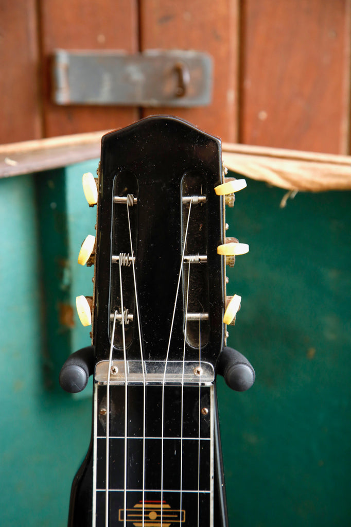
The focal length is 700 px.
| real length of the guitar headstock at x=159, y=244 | 14.0 cm. |
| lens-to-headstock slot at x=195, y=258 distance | 40.0 cm. |
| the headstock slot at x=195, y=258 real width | 1.3 cm. |
